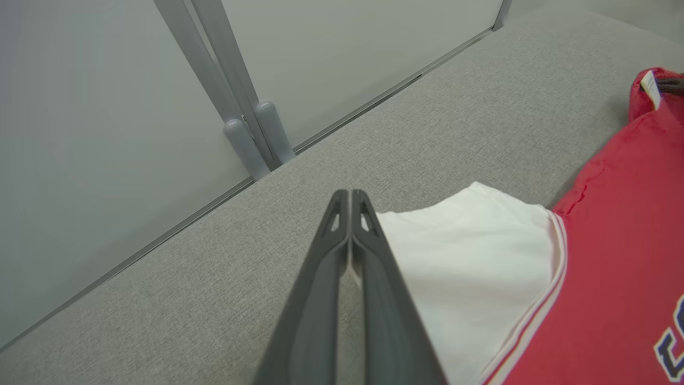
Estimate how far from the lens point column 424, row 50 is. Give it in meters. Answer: 0.692 m.
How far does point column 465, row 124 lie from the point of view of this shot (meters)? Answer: Somewhere near 0.284 m.
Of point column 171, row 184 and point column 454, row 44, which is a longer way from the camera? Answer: Point column 454, row 44 is the more distant one.
